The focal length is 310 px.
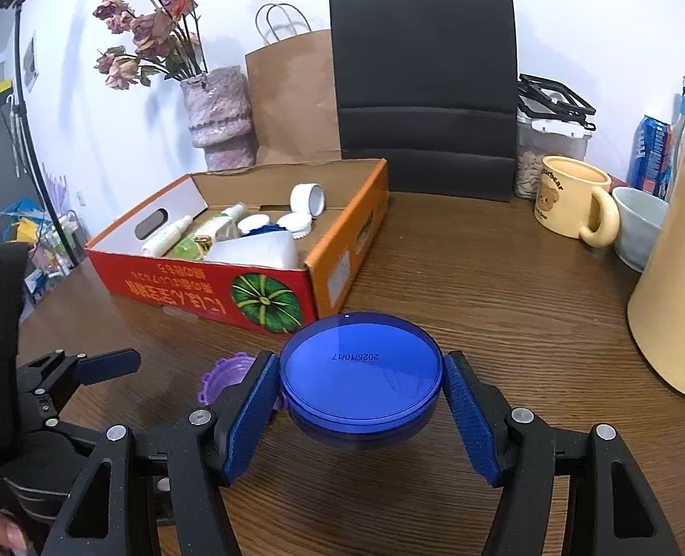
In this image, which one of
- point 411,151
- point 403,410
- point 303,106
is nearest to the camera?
point 403,410

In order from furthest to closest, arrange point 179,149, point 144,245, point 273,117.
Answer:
point 179,149 > point 273,117 > point 144,245

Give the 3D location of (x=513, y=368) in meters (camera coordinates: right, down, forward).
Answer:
(0.116, 0.063, 0.181)

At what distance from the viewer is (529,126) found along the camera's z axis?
1.013 ft

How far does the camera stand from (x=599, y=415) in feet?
0.438

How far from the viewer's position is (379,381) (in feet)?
0.351

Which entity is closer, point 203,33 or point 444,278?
point 444,278

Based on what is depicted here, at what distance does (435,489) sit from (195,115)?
62.9 centimetres

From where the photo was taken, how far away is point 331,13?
0.313 m

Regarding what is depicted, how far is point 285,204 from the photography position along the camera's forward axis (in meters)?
0.426

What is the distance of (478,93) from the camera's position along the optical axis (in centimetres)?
31.1

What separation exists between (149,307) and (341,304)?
214 millimetres

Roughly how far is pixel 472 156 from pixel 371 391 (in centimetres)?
36.7

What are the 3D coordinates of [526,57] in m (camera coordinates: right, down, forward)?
(0.278, -0.342, 0.321)

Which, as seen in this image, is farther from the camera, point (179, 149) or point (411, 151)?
point (179, 149)

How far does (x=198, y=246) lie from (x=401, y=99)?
1.041 feet

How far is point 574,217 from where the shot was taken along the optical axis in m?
0.275

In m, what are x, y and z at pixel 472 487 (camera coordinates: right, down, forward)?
(0.067, 0.113, 0.126)

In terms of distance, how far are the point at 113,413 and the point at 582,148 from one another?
592 mm

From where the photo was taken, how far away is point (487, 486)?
4.89 inches

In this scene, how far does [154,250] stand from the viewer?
0.351 metres

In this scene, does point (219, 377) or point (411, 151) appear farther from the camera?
point (411, 151)

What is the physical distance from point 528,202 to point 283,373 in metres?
0.408
